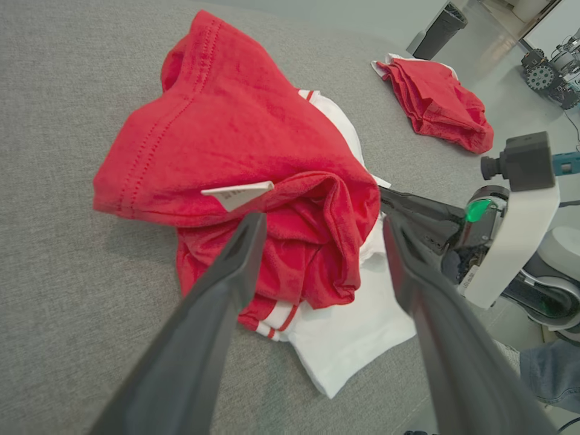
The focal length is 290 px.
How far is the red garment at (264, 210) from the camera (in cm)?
15.4
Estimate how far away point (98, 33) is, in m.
0.229
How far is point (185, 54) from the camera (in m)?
0.165
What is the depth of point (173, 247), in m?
0.174
